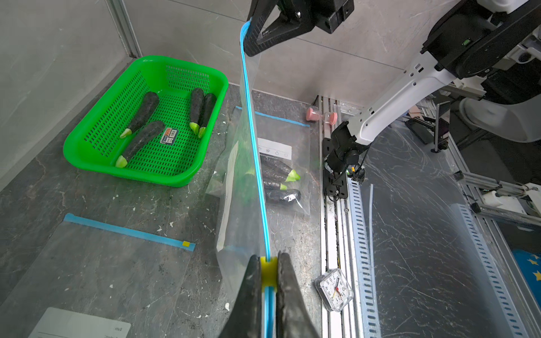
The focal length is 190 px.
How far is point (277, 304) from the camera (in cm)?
6.9
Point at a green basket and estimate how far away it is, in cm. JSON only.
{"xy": [181, 65], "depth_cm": 57.7}
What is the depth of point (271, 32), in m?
0.20
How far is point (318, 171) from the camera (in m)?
0.58
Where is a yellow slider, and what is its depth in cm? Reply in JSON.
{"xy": [269, 272], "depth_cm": 8.3}
